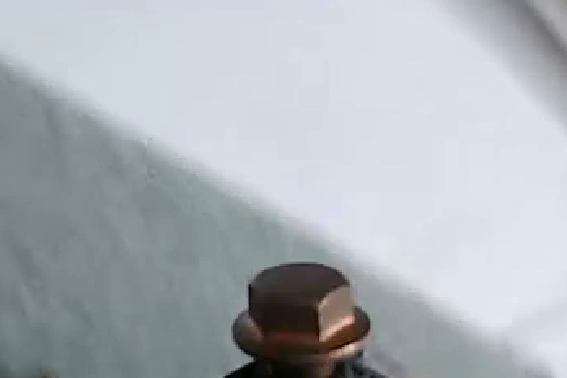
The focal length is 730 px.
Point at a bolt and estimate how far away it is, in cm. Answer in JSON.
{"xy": [300, 310], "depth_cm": 11.8}
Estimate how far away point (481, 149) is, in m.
0.60
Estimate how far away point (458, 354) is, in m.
0.60
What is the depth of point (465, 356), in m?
0.61
